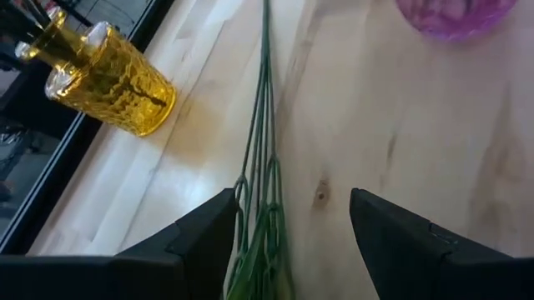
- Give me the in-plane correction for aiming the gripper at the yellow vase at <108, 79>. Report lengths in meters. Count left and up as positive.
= 0.132, 0.038
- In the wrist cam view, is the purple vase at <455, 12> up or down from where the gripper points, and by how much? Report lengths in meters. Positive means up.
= 0.074
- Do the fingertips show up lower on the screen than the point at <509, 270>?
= no
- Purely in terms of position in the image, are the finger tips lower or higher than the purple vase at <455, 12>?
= lower
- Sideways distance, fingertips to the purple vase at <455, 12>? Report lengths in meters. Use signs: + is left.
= -0.075
